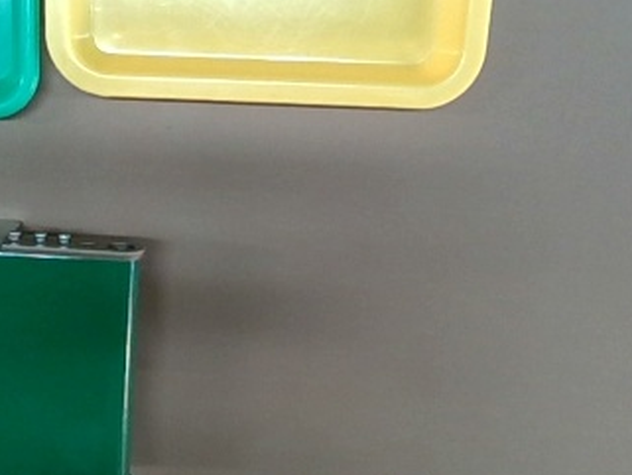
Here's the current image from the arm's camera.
The estimated depth of pixel [469, 381] from the camera is 56.1 centimetres.
Pixel [591, 452] has a depth from the camera of 59.0 centimetres.
From pixel [278, 227] to pixel [410, 271] it is 9.6 centimetres.
In this image, the depth of pixel [394, 351] is roughly 54.7 centimetres.
Seen from the camera, pixel [506, 235] lies at a depth of 53.7 centimetres.
